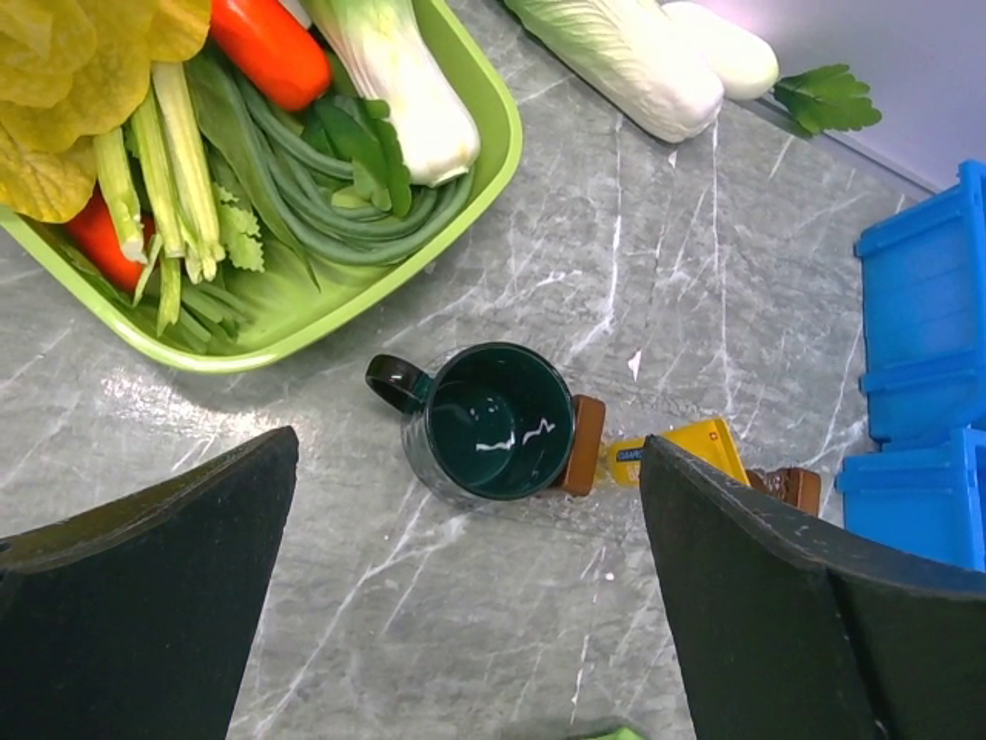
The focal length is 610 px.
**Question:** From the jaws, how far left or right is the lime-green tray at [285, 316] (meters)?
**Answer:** Left 0.129 meters.

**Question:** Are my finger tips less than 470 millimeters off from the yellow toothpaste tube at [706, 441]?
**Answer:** Yes.

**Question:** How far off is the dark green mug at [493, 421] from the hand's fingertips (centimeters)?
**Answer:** 26.7 centimeters.

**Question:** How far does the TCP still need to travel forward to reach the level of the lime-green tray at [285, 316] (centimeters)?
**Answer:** 19.3 centimeters.

